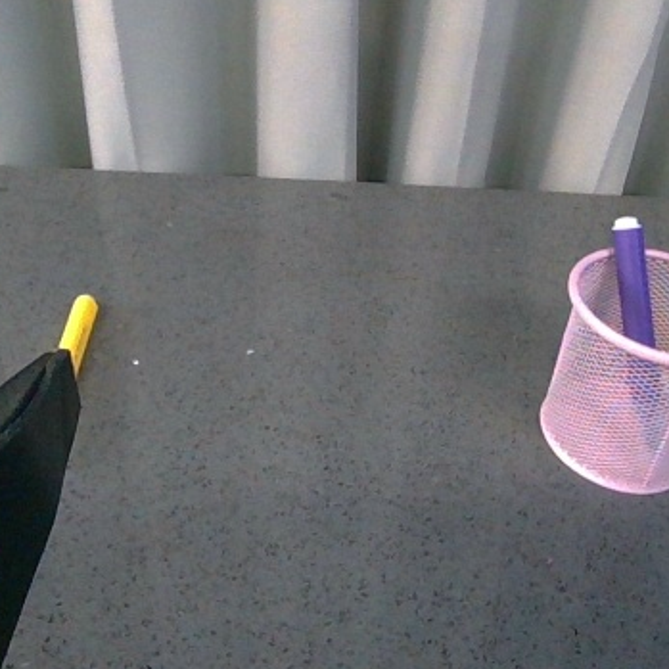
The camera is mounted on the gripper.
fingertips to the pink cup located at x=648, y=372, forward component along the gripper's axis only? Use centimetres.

19.0cm

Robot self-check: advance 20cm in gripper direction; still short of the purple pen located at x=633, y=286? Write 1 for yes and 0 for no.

1

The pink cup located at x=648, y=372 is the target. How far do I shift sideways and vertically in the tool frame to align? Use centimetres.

14.8cm to the right, 16.5cm down

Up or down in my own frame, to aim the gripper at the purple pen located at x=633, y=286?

down

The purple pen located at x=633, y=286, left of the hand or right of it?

right

